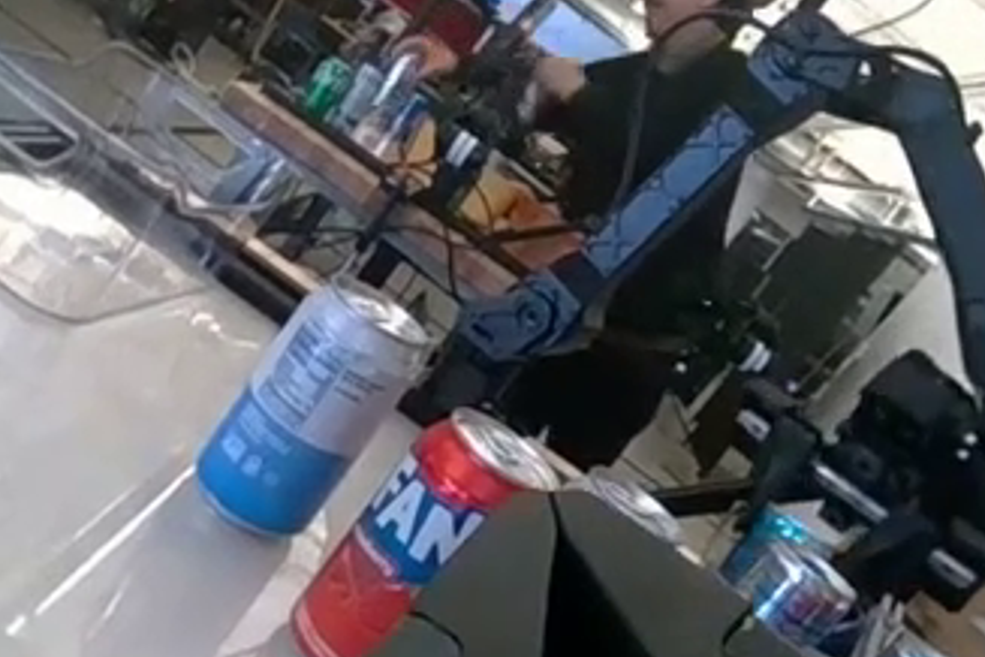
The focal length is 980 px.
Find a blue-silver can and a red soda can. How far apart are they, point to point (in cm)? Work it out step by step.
Blue-silver can: pixel (338, 363), depth: about 45.1 cm
Red soda can: pixel (468, 465), depth: about 38.0 cm
Offset across the image: about 7.2 cm
Depth offset = 45.1 - 38.0 = 7.1 cm
Distance = sqrt(offset across the image^2 + depth offset^2) = sqrt(7.2^2 + 7.1^2) = 10.1 cm
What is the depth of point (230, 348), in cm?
61.8
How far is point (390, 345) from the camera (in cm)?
45.3
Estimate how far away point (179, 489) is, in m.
0.445
